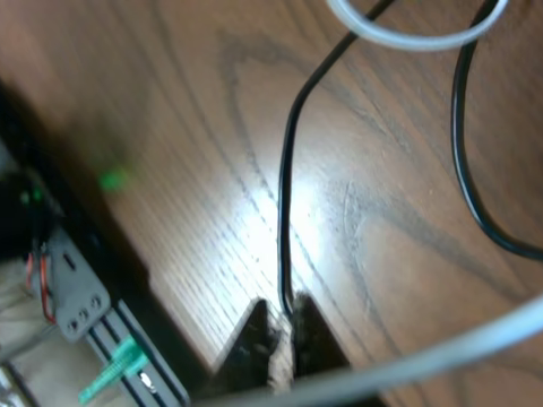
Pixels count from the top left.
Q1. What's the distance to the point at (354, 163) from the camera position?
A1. 19.3cm

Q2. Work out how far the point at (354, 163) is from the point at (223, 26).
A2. 10.8cm

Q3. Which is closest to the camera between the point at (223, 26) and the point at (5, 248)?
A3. the point at (223, 26)

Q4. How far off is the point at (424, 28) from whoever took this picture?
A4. 16.7cm

